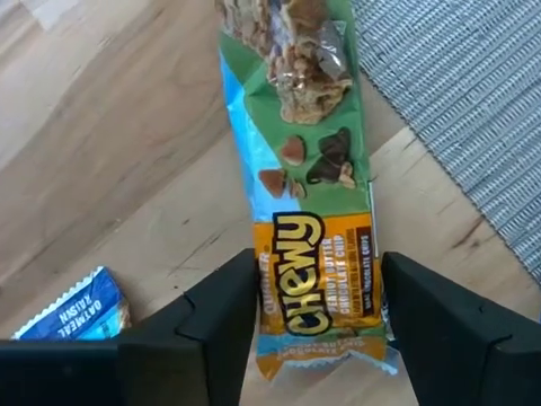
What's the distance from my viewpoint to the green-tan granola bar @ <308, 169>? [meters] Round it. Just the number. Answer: 0.09
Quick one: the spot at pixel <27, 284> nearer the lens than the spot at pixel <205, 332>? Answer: Nope
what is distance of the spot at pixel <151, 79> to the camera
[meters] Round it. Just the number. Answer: 0.10
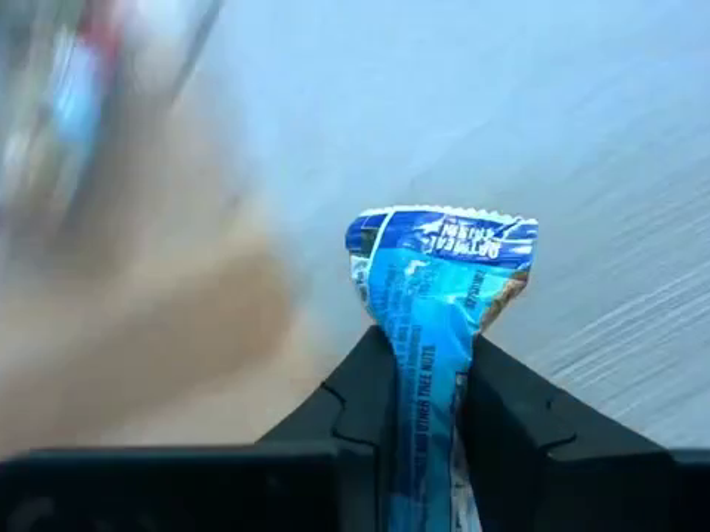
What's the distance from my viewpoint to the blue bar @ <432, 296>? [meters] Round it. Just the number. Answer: 0.09
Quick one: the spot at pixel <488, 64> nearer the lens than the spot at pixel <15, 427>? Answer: Nope
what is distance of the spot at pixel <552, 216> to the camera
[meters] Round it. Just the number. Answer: 0.21
